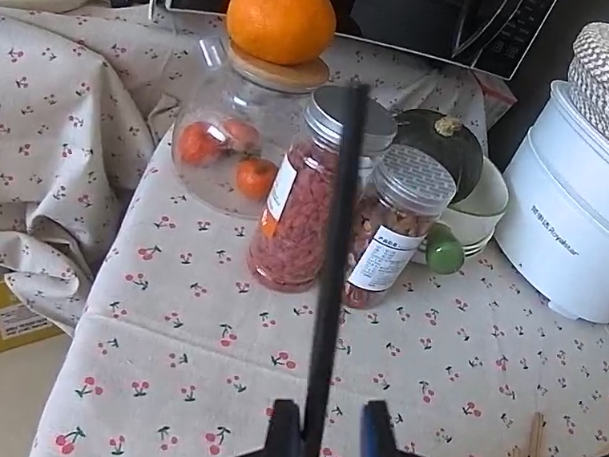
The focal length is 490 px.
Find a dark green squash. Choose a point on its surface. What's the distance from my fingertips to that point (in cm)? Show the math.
Where the fingertips would meet: pixel (329, 421), depth ≈ 13.1 cm
Dark green squash: pixel (442, 137), depth ≈ 40.9 cm
Forward = object depth - fingertip depth = 40.9 - 13.1 = 27.8 cm
Right of the fingertips ≈ 9.8 cm
Down from the fingertips ≈ -17.0 cm
Straight-line distance = √(forward² + right² + down²) = √(27.8² + 9.8² + (-17.0)²) = 34.0 cm
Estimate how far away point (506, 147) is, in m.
0.78
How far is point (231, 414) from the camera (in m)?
0.29
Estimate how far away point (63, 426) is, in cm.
24.2
